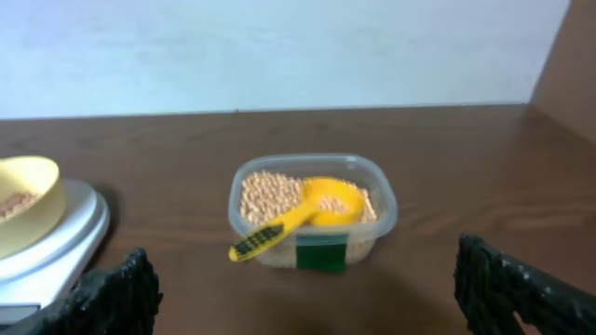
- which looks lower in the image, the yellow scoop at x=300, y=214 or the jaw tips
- The jaw tips
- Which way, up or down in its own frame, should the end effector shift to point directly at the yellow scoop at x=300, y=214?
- Down
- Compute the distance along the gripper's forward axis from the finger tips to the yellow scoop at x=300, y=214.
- About 6.1 in
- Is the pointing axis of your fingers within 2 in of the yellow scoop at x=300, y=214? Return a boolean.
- False
